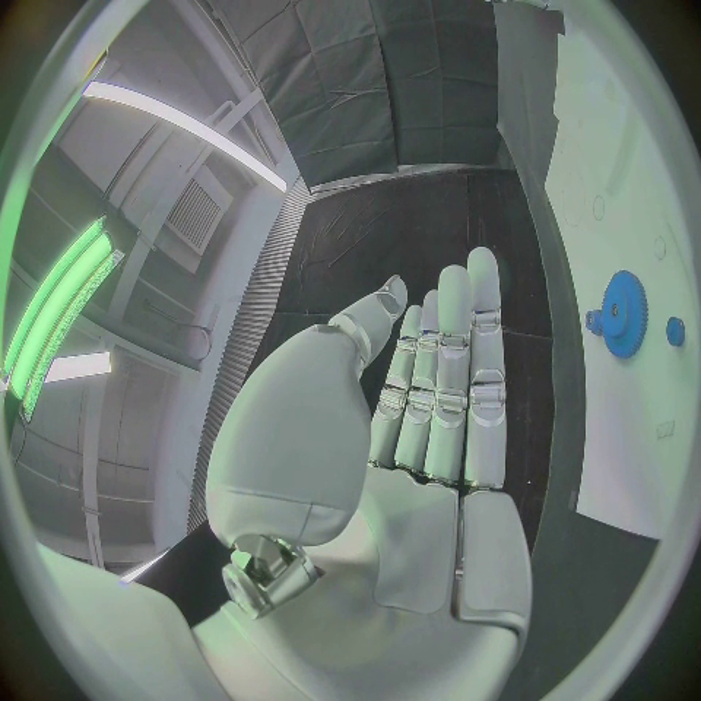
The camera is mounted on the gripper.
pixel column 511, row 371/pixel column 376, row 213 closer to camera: pixel column 511, row 371
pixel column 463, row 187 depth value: 30 inches
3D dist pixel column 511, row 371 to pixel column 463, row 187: 29 inches
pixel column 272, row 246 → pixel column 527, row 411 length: 68 inches
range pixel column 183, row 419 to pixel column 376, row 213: 76 inches
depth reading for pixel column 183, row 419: 50 inches
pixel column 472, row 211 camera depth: 28 inches
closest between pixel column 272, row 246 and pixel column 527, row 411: pixel column 527, row 411
